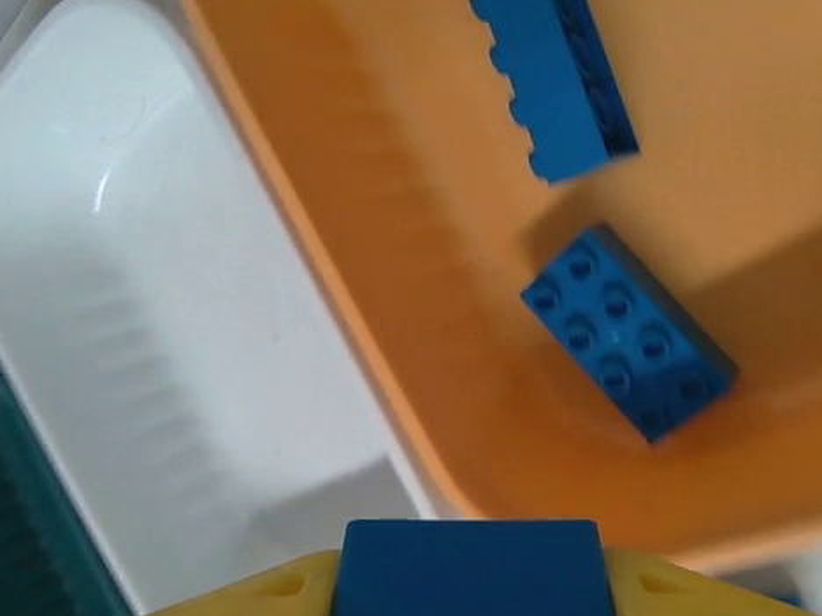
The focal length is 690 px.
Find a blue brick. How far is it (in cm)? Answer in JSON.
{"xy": [601, 304], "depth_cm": 20.5}
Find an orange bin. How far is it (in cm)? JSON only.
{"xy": [817, 55], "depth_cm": 18.5}
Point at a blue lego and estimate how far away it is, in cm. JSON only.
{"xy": [531, 2], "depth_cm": 18.5}
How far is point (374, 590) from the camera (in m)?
0.073
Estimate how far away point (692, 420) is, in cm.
22.3
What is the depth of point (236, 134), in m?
0.199
